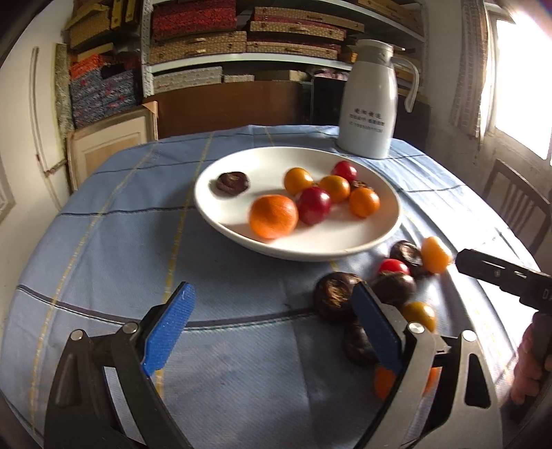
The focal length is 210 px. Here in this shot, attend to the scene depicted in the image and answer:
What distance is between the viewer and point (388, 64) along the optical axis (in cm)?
31.8

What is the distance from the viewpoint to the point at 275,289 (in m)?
0.178

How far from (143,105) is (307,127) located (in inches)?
36.18

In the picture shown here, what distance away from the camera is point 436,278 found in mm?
179

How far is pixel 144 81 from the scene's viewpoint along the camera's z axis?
31.54 inches

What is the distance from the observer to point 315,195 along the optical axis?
0.216 metres

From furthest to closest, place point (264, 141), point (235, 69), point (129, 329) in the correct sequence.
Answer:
1. point (235, 69)
2. point (264, 141)
3. point (129, 329)

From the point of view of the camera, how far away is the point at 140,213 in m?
0.256

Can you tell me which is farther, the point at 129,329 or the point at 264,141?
the point at 264,141

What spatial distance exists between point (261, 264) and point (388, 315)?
0.452 ft

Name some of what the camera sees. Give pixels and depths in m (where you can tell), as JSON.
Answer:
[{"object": "white thermos jug", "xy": [367, 100], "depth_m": 0.375}, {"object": "white plate", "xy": [345, 235], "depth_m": 0.223}, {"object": "red tomato", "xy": [393, 267]}, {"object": "wooden chair", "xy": [518, 204]}, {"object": "blue checked tablecloth", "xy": [121, 242], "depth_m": 0.211}]

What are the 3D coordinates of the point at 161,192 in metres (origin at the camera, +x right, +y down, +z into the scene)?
(-0.174, -0.054, 0.297)

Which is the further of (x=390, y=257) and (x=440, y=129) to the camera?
(x=440, y=129)

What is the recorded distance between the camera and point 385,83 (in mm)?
345

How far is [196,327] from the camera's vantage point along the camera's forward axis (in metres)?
0.145

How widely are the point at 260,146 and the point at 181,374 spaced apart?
0.458 meters

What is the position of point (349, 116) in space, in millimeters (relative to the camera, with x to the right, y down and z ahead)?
(178, -258, 421)

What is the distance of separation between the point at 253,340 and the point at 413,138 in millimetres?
1613
